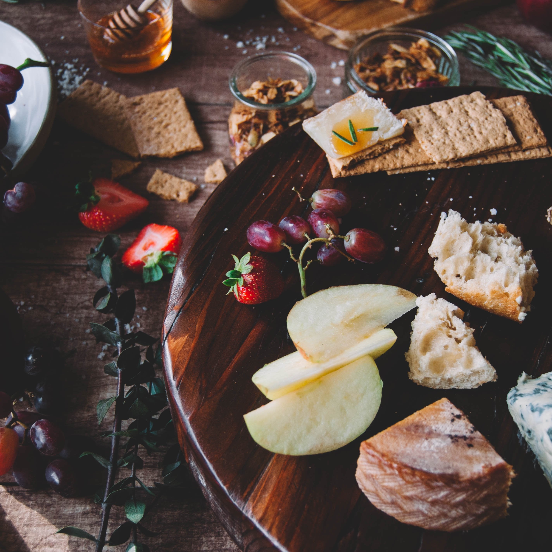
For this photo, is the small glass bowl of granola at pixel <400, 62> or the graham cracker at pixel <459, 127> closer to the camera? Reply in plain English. The nearer one is the graham cracker.
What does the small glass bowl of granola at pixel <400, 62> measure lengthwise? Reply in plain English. Looks like 8.3 cm.
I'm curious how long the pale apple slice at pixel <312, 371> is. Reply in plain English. My estimate is 7.6 cm.
